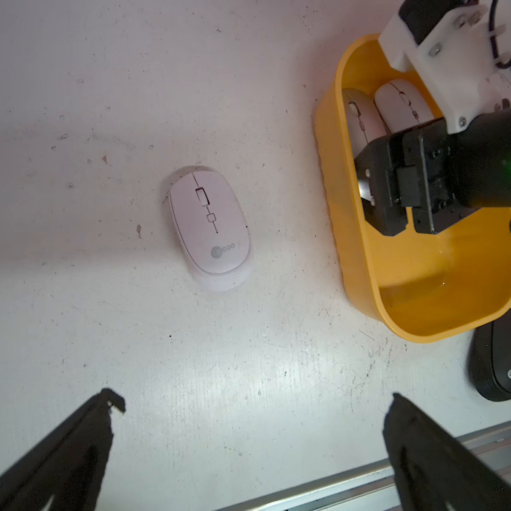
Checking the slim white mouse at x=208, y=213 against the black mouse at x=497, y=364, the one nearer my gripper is the slim white mouse.
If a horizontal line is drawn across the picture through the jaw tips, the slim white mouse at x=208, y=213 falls above it.
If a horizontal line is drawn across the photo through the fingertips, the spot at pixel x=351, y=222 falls above it.
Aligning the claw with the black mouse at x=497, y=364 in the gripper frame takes 10.5 inches right and 5.9 inches down.
